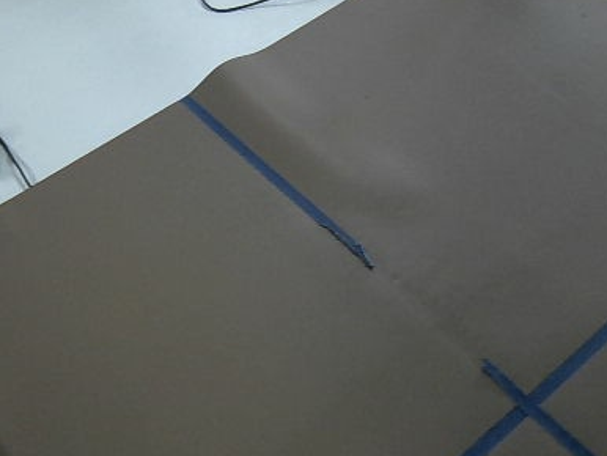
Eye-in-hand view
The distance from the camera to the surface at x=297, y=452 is forty-six centimetres.
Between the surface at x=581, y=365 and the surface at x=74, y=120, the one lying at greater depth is the surface at x=74, y=120.
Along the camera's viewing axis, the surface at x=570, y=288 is fifty-three centimetres out.
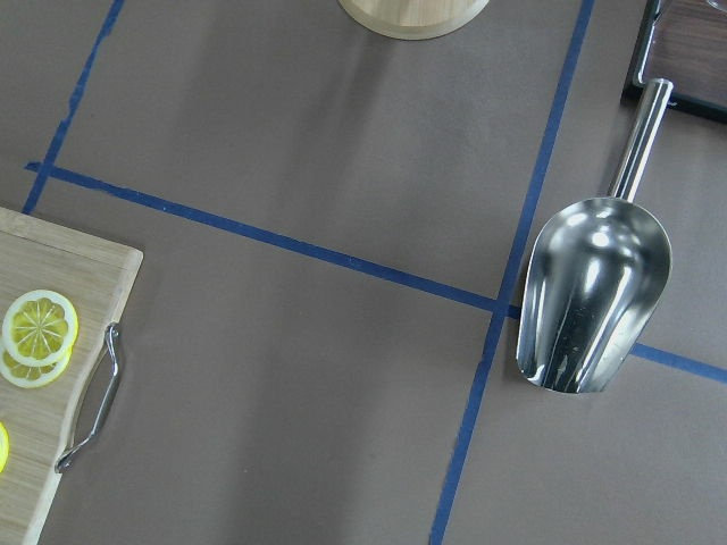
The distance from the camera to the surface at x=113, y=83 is forty-six centimetres.
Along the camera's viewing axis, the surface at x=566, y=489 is thirty-nine centimetres out.
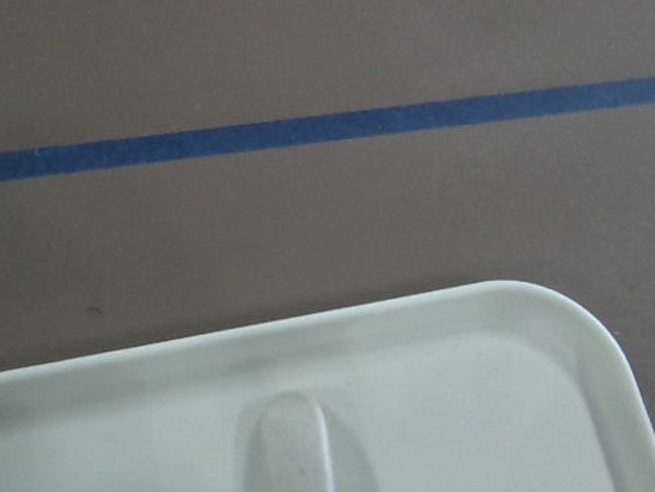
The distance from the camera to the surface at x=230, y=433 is eighteen centimetres.
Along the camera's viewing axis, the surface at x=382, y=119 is twenty-two centimetres out.
